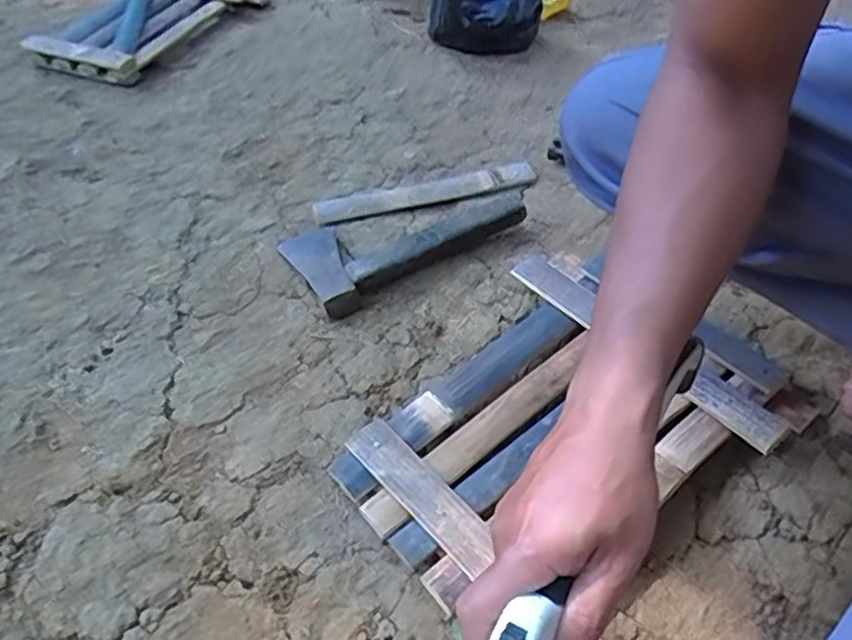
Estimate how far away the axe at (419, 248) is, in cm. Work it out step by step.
Edge pixels: (315, 293), (521, 191)
Real span ≈ 25.6 cm
Apparent span = √((521 − 315)² + (293 − 191)²) = 230 px
Focal length ≈ 690 px
Distance from the camera = focal length × real span / apparent span = 690 × 25.6 / 230 = 76.8 cm
